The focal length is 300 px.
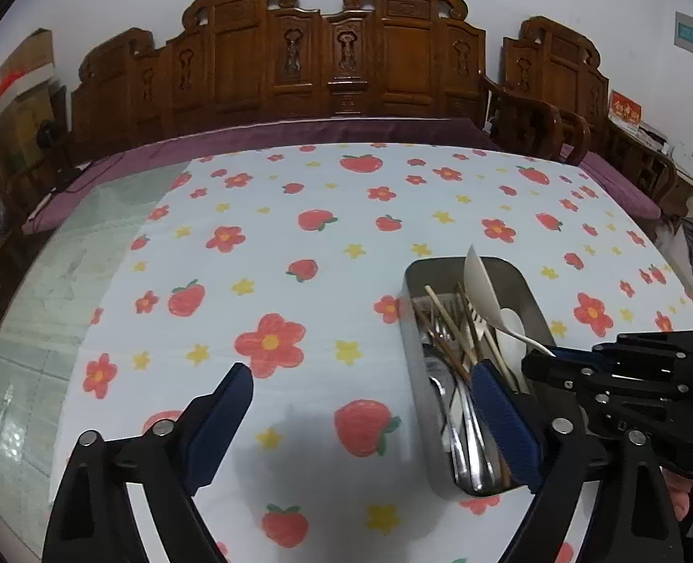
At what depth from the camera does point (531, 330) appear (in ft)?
0.789

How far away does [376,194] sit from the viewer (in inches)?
17.78

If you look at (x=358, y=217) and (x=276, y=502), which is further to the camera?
(x=358, y=217)

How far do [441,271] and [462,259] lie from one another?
2.4 cm

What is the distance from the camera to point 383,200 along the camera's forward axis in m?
0.440

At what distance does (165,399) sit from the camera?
230mm

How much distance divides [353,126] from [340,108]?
177 millimetres

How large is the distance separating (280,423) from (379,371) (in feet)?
0.317

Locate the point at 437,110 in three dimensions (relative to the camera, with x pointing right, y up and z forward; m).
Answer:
(0.373, 0.727, 1.078)

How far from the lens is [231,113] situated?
106.8 cm

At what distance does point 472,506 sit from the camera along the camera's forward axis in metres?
0.167

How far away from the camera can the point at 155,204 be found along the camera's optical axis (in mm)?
465

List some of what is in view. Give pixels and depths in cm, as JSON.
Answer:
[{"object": "white tablecloth", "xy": [314, 224], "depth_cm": 40.1}]

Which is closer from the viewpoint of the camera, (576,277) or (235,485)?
(235,485)

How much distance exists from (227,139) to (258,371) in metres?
0.996

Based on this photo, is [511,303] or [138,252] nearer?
[511,303]

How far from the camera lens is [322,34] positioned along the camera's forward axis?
90.6cm

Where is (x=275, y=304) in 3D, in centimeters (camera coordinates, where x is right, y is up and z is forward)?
(-7.4, -2.4, 30.8)
